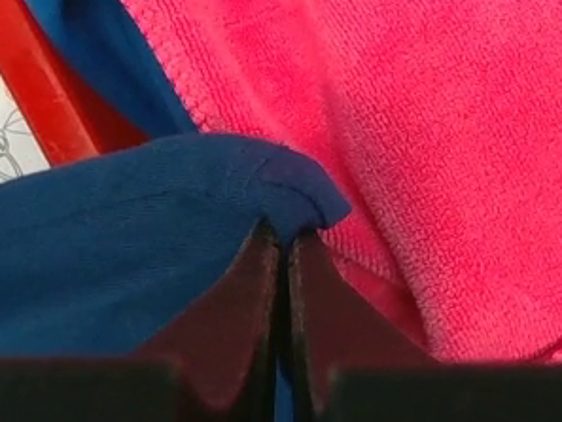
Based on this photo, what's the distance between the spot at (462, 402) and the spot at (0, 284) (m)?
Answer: approx. 0.171 m
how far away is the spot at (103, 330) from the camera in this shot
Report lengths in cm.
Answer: approx. 17.9 cm
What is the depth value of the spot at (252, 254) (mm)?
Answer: approx. 122 mm
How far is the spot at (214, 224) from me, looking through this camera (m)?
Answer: approx. 0.157 m
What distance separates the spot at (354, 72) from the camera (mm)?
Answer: approx. 172 mm
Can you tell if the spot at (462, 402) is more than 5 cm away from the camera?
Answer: no
